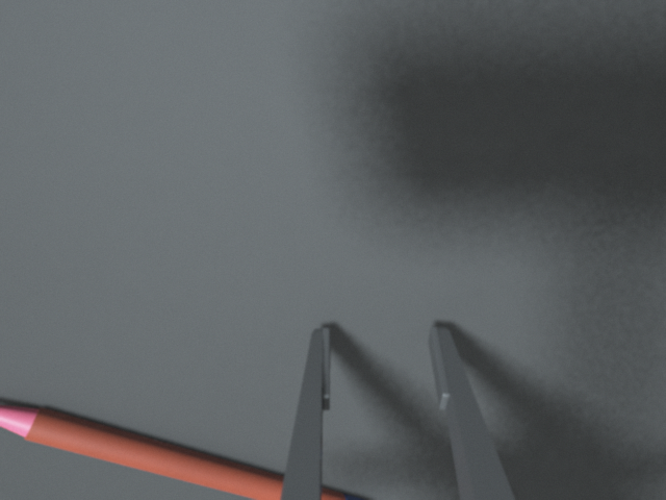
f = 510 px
Prompt: gripper axis vs the surface at [529, 95]: inside 30 mm?
Response: No

Prompt: Do I correct left or right to get aligned with the pen? Use a full sentence.
Response: To center on the pen, the arm must translate left.

Prompt: Measure the gap from the fingertips to the surface at [537, 38]. Use a full sentence.
Response: The distance separating the surface at [537, 38] from the fingertips is 74 mm.

